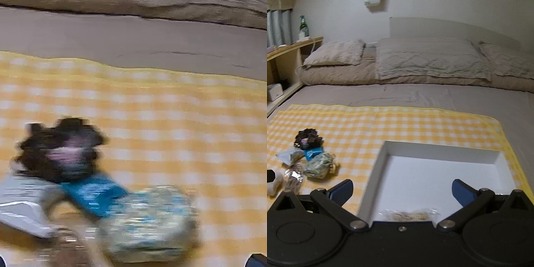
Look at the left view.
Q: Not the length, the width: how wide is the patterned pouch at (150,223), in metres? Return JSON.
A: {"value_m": 0.088}
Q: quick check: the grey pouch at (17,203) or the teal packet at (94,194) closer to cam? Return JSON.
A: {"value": "grey pouch"}
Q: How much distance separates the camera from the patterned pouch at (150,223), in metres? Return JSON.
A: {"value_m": 0.307}
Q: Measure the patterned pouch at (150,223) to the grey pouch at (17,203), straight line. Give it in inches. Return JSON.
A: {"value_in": 4.6}
